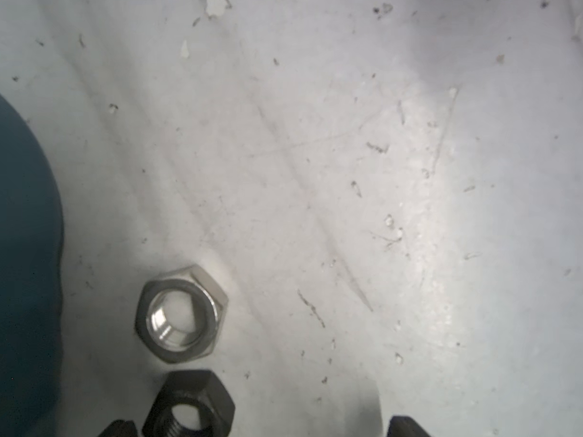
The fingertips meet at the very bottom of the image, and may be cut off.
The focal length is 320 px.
The up/down offset of the silver nut located at 182,313 from the tool axis, in the gripper's own frame, is 0.03 m up.
Measured at the fingertips, my distance to the black nut located at 188,420 is 0.02 m.
With respect to the gripper tips, the lateral displacement of the silver nut located at 182,313 is 0.02 m to the left.
